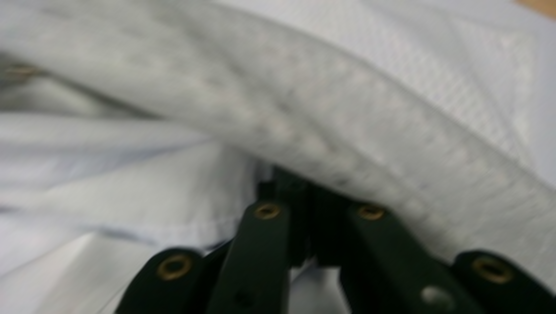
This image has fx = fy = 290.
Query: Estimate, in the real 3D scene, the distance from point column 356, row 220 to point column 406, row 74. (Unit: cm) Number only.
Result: 15.5
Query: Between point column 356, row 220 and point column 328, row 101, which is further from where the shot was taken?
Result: point column 328, row 101
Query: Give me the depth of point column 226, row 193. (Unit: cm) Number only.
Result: 12.9
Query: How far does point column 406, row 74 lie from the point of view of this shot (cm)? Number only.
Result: 19.2
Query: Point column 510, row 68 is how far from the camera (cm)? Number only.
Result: 20.0
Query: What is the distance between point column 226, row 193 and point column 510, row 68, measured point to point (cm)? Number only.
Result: 21.6
